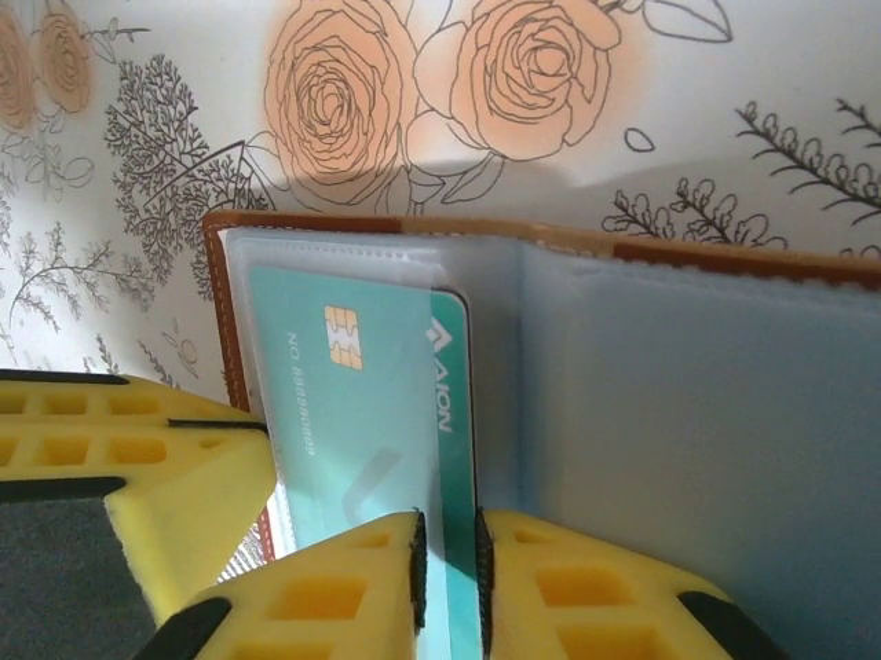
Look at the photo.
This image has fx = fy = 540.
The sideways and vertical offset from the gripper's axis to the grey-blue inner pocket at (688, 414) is 2.9 centimetres to the right and 3.5 centimetres up.
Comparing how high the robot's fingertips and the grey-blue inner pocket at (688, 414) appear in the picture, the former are lower.
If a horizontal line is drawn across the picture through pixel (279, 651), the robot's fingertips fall above it.
